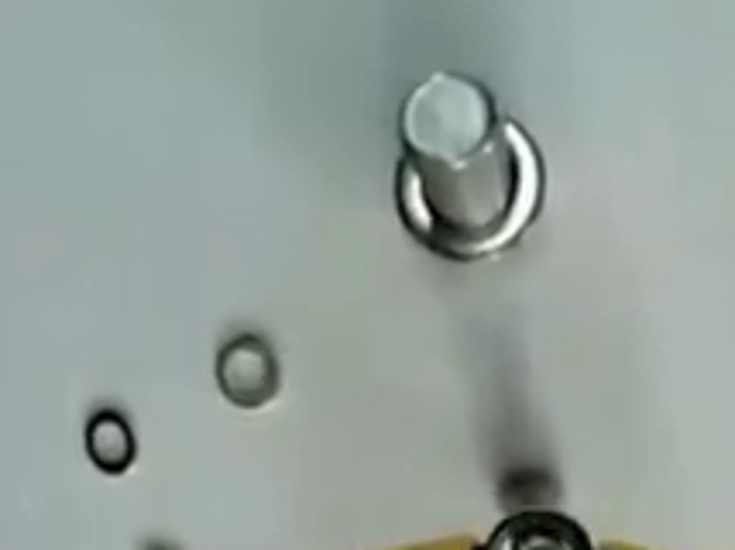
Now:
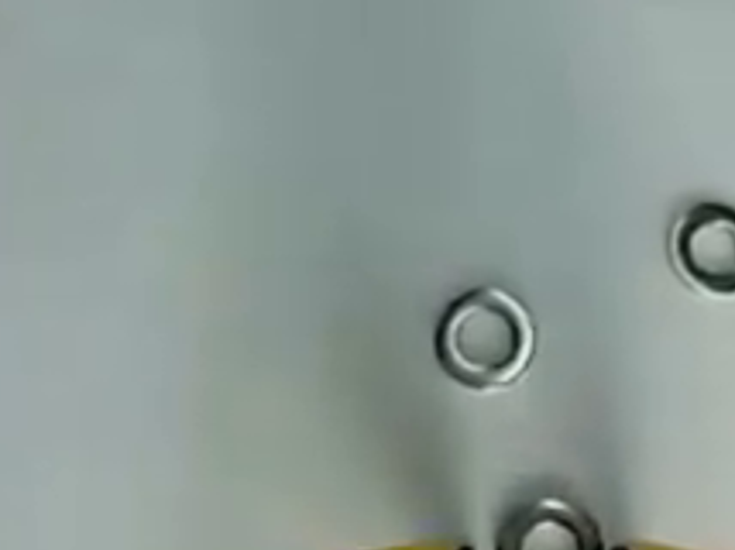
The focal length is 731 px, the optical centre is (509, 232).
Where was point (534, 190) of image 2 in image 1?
[138, 321]
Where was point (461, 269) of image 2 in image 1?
[100, 383]
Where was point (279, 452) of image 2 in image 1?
[25, 506]
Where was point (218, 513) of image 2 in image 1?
[3, 544]
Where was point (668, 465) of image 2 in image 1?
[236, 522]
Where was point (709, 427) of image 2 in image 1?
[261, 497]
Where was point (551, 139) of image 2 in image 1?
[148, 277]
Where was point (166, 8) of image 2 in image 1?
out of view
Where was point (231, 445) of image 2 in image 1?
[2, 502]
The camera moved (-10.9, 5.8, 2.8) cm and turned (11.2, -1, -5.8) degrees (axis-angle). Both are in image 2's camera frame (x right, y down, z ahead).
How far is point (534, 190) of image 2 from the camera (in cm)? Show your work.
Same point in image 1: (138, 321)
Lens distortion: too large to triangulate
Depth ~ 15.1 cm
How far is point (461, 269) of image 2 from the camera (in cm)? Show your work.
Same point in image 1: (100, 383)
Lens distortion: too large to triangulate
Depth ~ 14.5 cm
